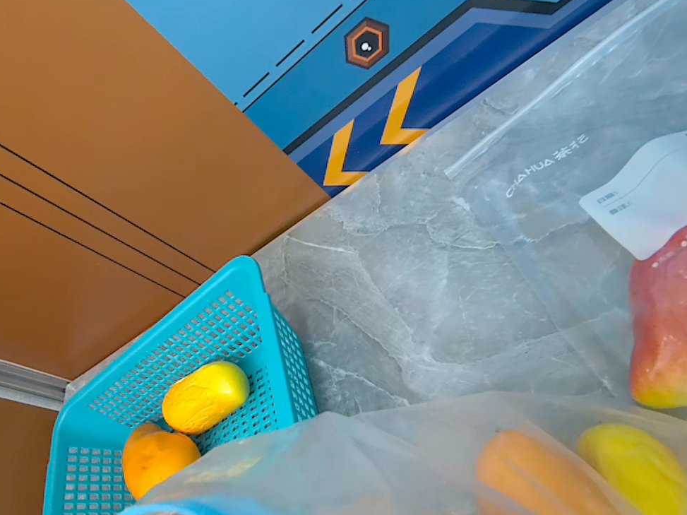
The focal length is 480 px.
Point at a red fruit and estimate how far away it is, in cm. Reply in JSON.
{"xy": [684, 283], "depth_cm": 28.2}
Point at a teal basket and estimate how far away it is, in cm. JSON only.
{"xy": [228, 324], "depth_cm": 51.8}
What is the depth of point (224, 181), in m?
0.562
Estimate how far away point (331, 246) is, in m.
0.550
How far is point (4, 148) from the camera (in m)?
0.489
